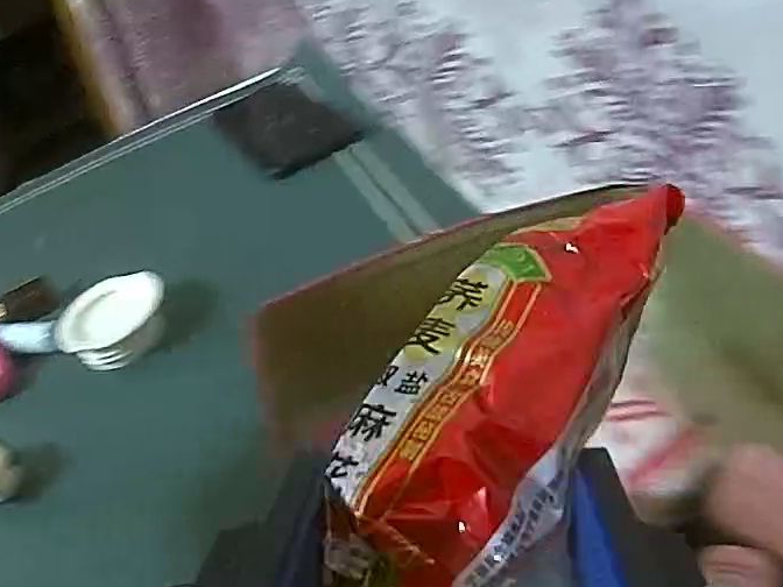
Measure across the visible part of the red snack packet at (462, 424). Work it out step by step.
Actual size: about 3.6 cm
Opposite edges: (386, 369), (562, 497)
Apparent size = sqrt((562 - 386)^2 + (497 - 369)^2) = 218 px
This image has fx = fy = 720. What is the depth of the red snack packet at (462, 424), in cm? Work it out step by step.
Depth = focal length * actual size / apparent size = 720 * 3.6 / 218 = 11.9 cm
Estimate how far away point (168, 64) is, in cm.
72.9
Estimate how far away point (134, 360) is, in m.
0.369
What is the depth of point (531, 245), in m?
0.134
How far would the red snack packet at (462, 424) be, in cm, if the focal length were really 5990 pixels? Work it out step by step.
Depth = focal length * actual size / apparent size = 5990 * 3.6 / 218 = 98.9 cm
